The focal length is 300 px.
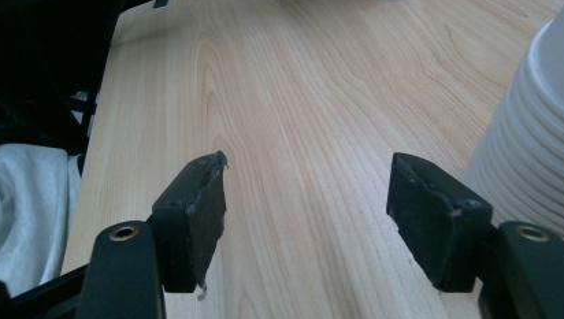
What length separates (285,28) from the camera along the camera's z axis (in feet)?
1.059

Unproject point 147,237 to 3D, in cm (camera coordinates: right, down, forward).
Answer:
(-2.9, 1.7, 6.4)

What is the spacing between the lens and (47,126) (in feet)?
1.327

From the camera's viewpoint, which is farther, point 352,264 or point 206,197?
point 352,264

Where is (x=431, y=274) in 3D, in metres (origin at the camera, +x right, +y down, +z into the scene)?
(0.039, 0.030, 0.077)

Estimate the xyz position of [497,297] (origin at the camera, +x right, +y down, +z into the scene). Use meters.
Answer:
(0.045, 0.029, 0.062)

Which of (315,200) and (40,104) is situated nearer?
(315,200)

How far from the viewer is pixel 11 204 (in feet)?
0.837

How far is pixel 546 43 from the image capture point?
91mm

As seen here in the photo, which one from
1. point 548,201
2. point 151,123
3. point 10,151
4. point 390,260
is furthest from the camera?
point 10,151

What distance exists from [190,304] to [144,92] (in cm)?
22.6

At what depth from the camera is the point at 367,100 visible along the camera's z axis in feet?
0.777

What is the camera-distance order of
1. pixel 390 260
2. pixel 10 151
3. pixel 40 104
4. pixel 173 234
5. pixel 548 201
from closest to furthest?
pixel 173 234 < pixel 548 201 < pixel 390 260 < pixel 10 151 < pixel 40 104

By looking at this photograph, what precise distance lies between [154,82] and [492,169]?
308 mm

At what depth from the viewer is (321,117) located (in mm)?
237

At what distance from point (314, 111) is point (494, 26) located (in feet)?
0.576

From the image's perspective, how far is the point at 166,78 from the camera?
0.316 meters

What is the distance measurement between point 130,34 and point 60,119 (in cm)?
15.4

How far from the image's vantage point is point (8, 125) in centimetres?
35.7

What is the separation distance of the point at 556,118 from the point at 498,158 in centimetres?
3.2

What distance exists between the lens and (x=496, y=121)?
120 mm

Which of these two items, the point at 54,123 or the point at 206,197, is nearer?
the point at 206,197

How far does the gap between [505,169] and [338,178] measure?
101mm
